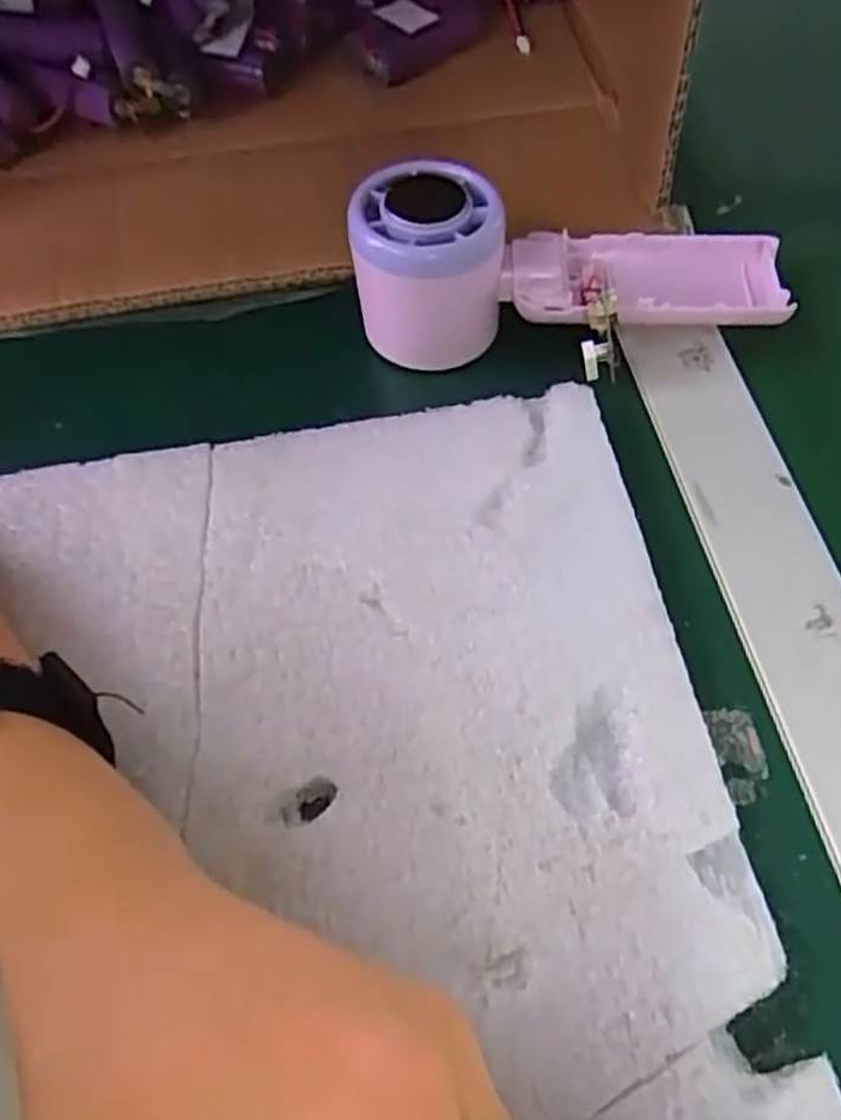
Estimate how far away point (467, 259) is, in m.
0.284
